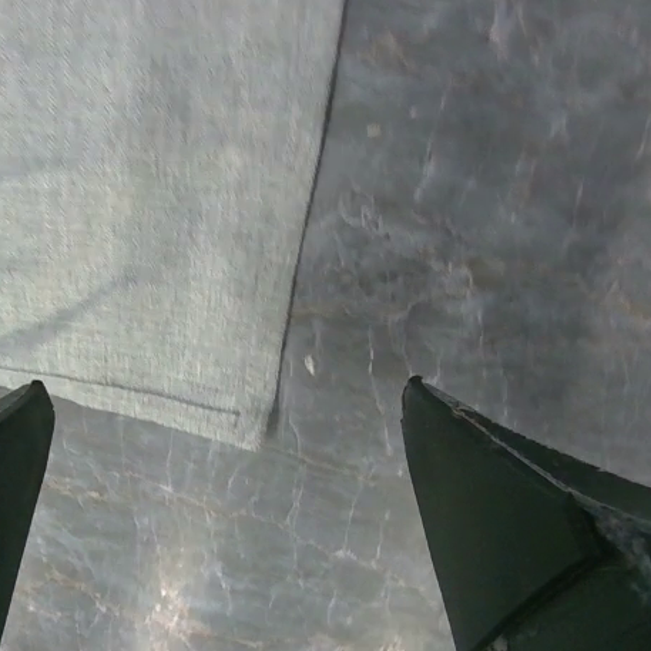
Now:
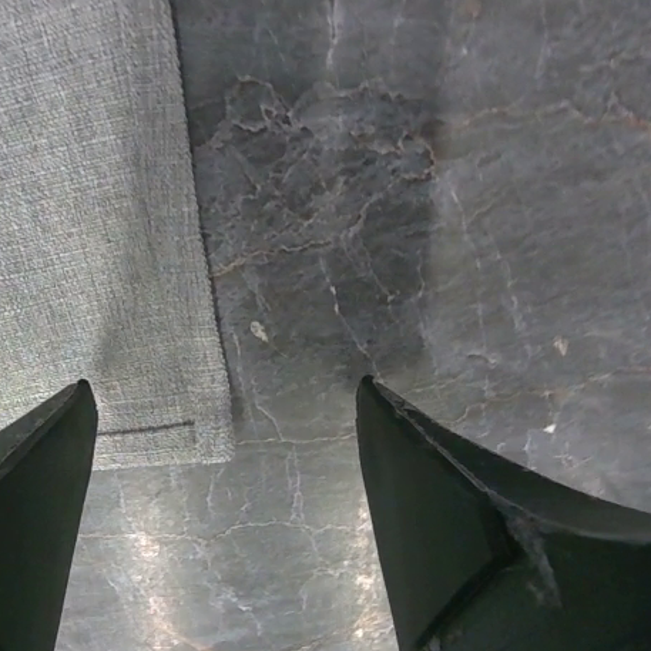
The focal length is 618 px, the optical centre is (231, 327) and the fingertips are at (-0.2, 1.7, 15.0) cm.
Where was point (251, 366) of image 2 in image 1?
[296, 389]
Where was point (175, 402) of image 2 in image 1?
[233, 393]
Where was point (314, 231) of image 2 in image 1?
[371, 307]
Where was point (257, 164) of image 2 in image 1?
[346, 247]
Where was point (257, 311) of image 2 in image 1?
[313, 349]
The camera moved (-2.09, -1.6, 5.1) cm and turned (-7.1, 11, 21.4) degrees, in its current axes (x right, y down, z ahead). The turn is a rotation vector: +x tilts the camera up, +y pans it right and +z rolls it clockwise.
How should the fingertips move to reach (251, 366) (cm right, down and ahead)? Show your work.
Match in image 1: (296, 389)
Lens distortion: small
With the camera's turn undone = (296, 389) rotated by (7.1, -11, -21.4) degrees = (183, 308)
Shift in x = 183 - 251 = -68 px
Pixels from centre = 183 - 231 = -48 px
Depth = (focal length * move right - pixels from centre * move ahead) / shift = (618 * (-2.09) - (-48) * 5.1) / (-68) = (-1291.62 - (-244.8)) / (-68) = -1046.82 / (-68) = 15.4 cm
Right of the camera = (x - centre x) * depth / focal length = (251 - 231) * 15.4 / 618 = 0.5 cm
Down from the camera = (y - centre y) * depth / focal length = (366 - 327) * 15.4 / 618 = 1.0 cm
From the fingertips = (right, down, depth) - fingertips = (0.5, 1.0, 15.4) - (-0.2, 1.7, 15.0) = (0.7, -0.7, 0.4) cm
Would the fingertips close on that exact spot? maybe
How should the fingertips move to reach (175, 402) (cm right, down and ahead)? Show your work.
Match in image 1: (233, 393)
Lens distortion: small
With the camera's turn undone = (233, 393) rotated by (7.1, -11, -21.4) degrees = (126, 335)
Shift in y = 335 - 402 = -67 px
Pixels from centre = 335 - 327 = 8 px
Depth = (focal length * move down - pixels from centre * move ahead) / shift = (618 * (-1.6) - 8 * 5.1) / (-67) = (-988.8 - 40.8) / (-67) = -1029.6 / (-67) = 15.4 cm
Right of the camera = (x - centre x) * depth / focal length = (175 - 231) * 15.4 / 618 = -1.4 cm
Down from the camera = (y - centre y) * depth / focal length = (402 - 327) * 15.4 / 618 = 1.9 cm
From the fingertips = (right, down, depth) - fingertips = (-1.4, 1.9, 15.4) - (-0.2, 1.7, 15.0) = (-1.2, 0.2, 0.4) cm
Would the fingertips close on that exact spot? yes
